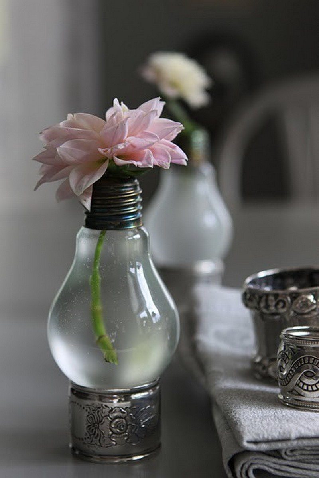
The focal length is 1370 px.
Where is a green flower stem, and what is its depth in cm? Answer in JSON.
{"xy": [98, 308], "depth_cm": 63.1}
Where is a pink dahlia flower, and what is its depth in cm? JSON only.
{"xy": [107, 145], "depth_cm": 61.3}
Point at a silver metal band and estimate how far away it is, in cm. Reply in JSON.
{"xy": [114, 422], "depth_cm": 63.9}
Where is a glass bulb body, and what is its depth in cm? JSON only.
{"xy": [121, 313], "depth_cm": 63.1}
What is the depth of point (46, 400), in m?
0.743
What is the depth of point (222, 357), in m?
0.720
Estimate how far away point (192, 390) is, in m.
0.764
